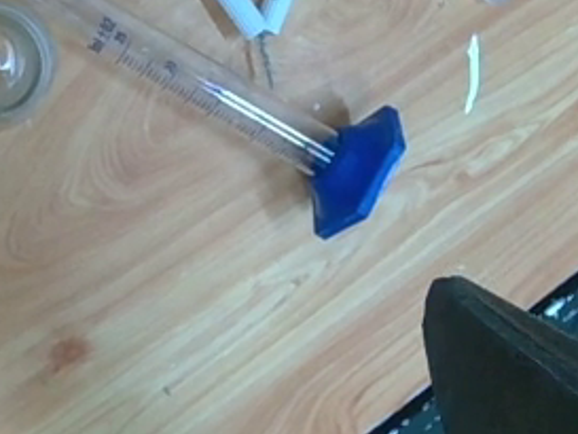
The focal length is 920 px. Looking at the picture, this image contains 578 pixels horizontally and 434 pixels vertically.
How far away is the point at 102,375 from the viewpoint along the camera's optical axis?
373 mm

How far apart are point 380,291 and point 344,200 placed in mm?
75

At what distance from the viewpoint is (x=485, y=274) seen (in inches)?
17.00

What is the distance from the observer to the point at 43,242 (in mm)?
353

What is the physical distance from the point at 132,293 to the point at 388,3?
0.16 metres

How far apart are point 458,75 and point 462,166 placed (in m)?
0.04

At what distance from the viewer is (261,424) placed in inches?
15.96

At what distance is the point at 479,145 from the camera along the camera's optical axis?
417mm

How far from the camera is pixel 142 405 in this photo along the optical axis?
0.38m

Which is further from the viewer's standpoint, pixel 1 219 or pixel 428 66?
pixel 428 66

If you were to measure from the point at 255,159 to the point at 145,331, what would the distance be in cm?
8.4

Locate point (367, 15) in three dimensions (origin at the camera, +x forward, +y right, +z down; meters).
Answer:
(0.385, 0.032, -0.084)

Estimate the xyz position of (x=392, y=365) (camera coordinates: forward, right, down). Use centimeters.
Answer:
(42.3, 4.5, 6.6)

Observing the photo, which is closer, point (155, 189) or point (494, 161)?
point (155, 189)

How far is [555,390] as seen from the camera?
0.342 feet

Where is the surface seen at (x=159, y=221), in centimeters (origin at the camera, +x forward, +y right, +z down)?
(36.9, -5.3, 0.2)

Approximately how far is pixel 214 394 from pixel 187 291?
48 millimetres

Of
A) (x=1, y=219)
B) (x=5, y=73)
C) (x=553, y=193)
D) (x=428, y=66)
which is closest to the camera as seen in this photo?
(x=5, y=73)

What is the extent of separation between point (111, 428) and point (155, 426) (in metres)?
0.02

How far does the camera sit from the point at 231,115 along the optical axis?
36.9cm

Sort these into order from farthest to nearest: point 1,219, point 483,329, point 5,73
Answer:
point 1,219, point 5,73, point 483,329

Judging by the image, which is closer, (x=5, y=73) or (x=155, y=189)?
(x=5, y=73)

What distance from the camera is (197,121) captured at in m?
0.37
